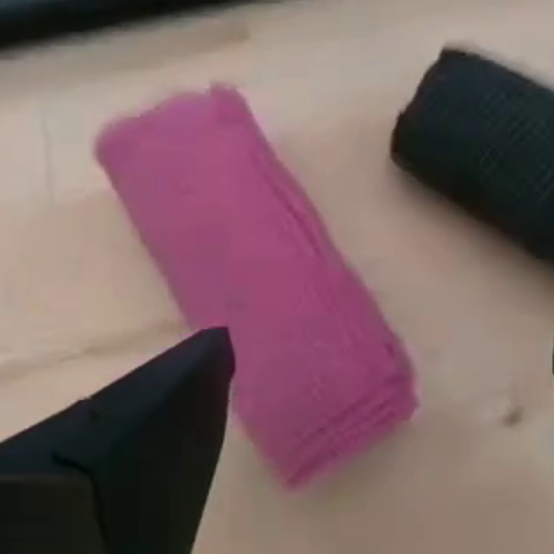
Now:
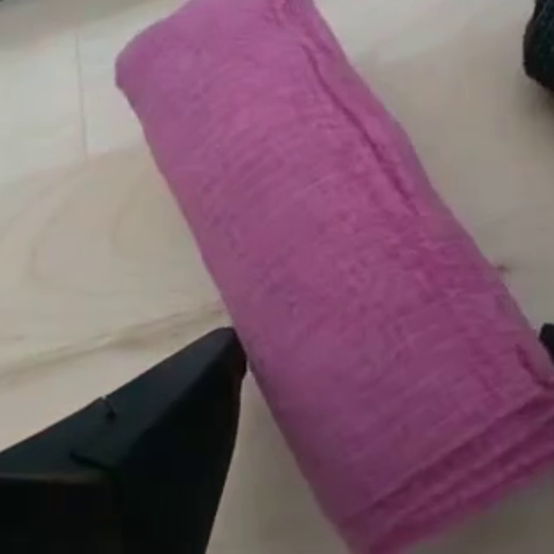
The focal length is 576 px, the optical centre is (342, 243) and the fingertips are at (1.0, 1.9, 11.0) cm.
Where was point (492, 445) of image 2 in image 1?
[371, 403]
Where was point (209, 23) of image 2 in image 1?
[174, 122]
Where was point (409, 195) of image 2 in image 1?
[319, 248]
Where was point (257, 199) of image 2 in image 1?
[213, 247]
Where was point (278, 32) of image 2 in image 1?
[226, 132]
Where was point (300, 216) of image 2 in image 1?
[244, 259]
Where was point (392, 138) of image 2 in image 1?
[307, 209]
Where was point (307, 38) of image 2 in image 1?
[247, 137]
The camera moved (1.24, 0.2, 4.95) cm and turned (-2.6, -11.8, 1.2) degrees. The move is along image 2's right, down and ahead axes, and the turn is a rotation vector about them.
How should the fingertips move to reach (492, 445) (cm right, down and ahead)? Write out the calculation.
In image 1: (371, 403)
Lens distortion: small
Corrected for the turn = (371, 403) rotated by (2.6, 11.8, -1.2) degrees = (495, 378)
Disparity in y = 378 - 445 = -67 px
Pixels from centre = 378 - 243 = 135 px
Depth = (focal length * move down - pixels from centre * move ahead) / disparity = (576 * 0.2 - 135 * 4.95) / (-67) = (115.2 - 668.25) / (-67) = -553.05 / (-67) = 8.3 cm
Right of the camera = (x - centre x) * depth / focal length = (492 - 342) * 8.3 / 576 = 2.2 cm
Down from the camera = (y - centre y) * depth / focal length = (445 - 243) * 8.3 / 576 = 2.9 cm
From the fingertips = (right, down, depth) - fingertips = (2.2, 2.9, 8.3) - (1.0, 1.9, 11.0) = (1.2, 1.0, -2.7) cm
Is that point where the fingertips would close? maybe
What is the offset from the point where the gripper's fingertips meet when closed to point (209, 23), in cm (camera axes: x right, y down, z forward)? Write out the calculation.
In image 1: (174, 122)
Lens distortion: small
Corrected for the turn = (174, 122) rotated by (2.6, 11.8, -1.2) degrees = (293, 102)
Disparity in x = 293 - 209 = 84 px
Pixels from centre = 293 - 342 = -49 px
Depth = (focal length * move right - pixels from centre * move ahead) / disparity = (576 * 1.24 - (-49) * 4.95) / 84 = (714.24 - (-242.55)) / 84 = 956.79 / 84 = 11.4 cm
Right of the camera = (x - centre x) * depth / focal length = (209 - 342) * 11.4 / 576 = -2.6 cm
Down from the camera = (y - centre y) * depth / focal length = (23 - 243) * 11.4 / 576 = -4.4 cm
From the fingertips = (right, down, depth) - fingertips = (-2.6, -4.4, 11.4) - (1.0, 1.9, 11.0) = (-3.6, -6.3, 0.4) cm
Is that point where the fingertips would close? no
